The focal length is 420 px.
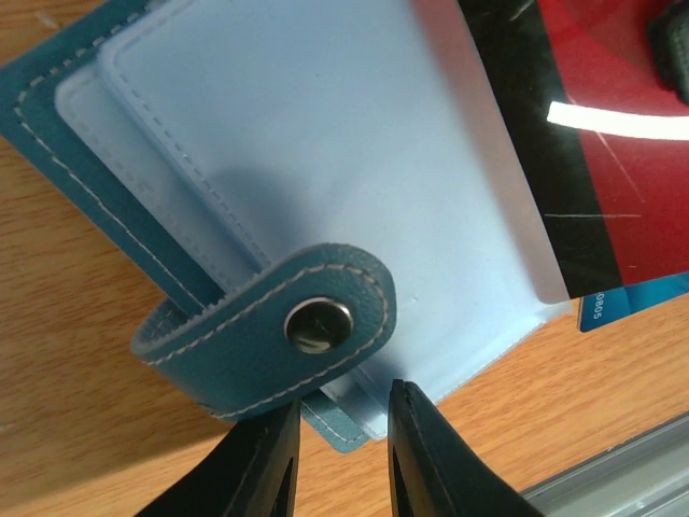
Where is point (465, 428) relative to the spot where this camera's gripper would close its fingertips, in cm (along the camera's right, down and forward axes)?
(3.7, 1.8, 3.1)

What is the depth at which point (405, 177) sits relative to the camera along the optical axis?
7.3 cm

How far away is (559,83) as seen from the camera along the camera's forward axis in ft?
0.231

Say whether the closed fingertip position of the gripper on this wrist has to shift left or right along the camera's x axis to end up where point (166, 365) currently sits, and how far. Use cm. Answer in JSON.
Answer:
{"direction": "left", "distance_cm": 2.7}

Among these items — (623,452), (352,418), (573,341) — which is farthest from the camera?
(623,452)

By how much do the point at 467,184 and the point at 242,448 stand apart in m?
0.059

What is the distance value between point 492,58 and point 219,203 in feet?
0.166

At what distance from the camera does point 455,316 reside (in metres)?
0.090

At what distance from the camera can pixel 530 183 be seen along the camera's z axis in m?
0.081

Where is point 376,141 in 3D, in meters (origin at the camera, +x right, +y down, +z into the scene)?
(0.006, -0.019, 0.069)

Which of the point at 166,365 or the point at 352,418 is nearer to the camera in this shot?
the point at 166,365

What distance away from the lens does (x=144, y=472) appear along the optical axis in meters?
0.093

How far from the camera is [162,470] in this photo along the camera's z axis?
0.311 ft

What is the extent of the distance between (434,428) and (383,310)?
25 mm

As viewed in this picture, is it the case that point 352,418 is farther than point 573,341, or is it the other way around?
point 573,341

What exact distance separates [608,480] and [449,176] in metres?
0.175

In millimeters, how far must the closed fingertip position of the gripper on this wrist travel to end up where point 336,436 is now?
9

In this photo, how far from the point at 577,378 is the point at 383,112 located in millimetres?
116

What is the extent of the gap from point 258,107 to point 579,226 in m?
0.067

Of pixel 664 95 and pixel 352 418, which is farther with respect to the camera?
pixel 352 418

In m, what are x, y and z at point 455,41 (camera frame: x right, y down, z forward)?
(0.019, -0.035, 0.068)

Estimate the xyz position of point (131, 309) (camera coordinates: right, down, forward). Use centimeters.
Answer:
(-3.9, 1.0, 7.8)

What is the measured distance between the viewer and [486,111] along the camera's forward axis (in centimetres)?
7.4

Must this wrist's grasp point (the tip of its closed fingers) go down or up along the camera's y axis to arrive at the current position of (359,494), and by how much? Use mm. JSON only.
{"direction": "down", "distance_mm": 36}

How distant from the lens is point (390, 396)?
0.296 feet

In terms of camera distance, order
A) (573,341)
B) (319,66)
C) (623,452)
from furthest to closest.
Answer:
(623,452) > (573,341) > (319,66)

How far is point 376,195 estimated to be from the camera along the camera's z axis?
72 millimetres
